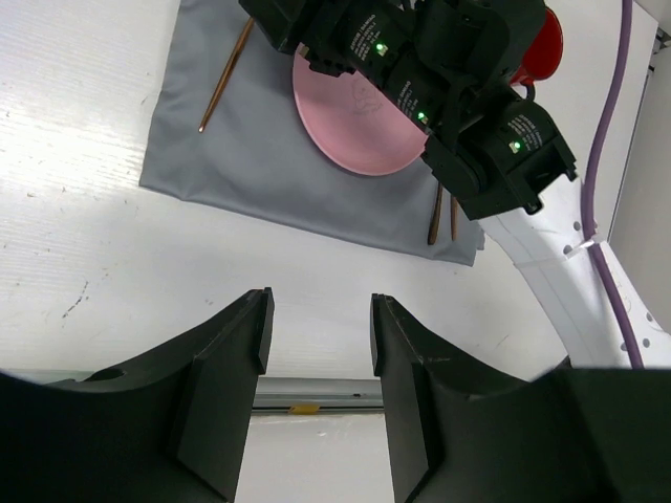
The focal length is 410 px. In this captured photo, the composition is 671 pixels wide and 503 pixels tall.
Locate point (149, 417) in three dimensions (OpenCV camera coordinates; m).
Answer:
(-0.028, 0.024, 0.061)

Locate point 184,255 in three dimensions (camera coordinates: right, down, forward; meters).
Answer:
(-0.158, 0.000, 0.430)

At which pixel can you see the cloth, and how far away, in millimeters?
[278,180], 454 millimeters

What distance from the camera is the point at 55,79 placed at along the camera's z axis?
35.8 cm

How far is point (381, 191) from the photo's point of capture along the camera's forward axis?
51.6 cm

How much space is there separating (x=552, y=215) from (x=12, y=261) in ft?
1.469

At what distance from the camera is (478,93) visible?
0.876 feet

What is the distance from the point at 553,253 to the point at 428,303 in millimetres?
311

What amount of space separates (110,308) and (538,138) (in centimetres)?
40.5

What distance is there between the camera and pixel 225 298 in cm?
45.7

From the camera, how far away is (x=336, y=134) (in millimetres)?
480

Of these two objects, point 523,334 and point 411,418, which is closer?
point 411,418

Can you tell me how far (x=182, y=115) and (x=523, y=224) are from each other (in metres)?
0.323

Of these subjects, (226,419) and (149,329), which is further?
(149,329)

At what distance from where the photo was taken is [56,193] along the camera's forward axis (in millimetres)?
371

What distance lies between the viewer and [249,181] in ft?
1.436

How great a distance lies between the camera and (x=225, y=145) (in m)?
0.424
